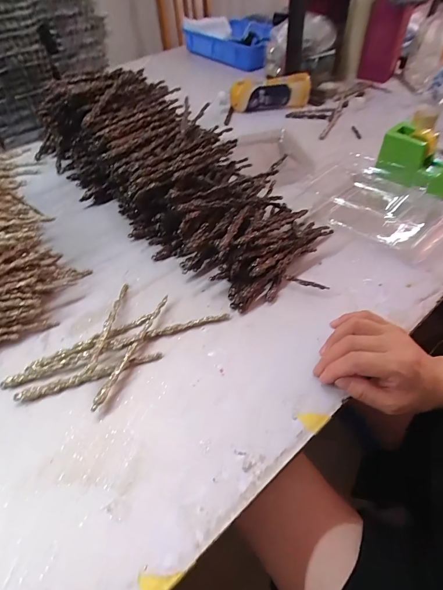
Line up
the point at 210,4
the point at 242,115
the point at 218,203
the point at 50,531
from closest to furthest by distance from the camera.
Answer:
the point at 50,531 → the point at 218,203 → the point at 242,115 → the point at 210,4

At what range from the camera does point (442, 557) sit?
1.313 ft

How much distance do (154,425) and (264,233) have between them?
267 millimetres

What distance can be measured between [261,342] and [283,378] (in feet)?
0.162

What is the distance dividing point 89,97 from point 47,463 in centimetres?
50.3

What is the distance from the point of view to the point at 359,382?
33.0 cm

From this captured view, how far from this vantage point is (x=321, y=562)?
0.348 metres

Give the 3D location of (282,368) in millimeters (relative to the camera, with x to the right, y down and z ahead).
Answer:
(67, 81, 373)

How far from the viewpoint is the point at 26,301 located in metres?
0.403

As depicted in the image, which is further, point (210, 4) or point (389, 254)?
point (210, 4)

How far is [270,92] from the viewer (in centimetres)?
79.0

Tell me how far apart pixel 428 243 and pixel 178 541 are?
1.598ft

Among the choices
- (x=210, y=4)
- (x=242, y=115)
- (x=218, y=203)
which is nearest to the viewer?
(x=218, y=203)

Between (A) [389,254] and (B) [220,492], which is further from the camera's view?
(A) [389,254]

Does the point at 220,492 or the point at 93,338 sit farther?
the point at 93,338

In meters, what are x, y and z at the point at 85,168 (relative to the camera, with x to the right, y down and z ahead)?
(-0.241, -0.225, 0.599)

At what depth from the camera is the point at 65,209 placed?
1.895ft

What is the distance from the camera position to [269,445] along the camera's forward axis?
1.052 ft

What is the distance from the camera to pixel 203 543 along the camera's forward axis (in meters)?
0.274

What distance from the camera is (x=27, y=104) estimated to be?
68.9cm

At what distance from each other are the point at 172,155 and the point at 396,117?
0.674 m

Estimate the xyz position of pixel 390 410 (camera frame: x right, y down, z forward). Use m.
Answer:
(0.164, 0.112, 0.329)

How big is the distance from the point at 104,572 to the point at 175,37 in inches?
76.30
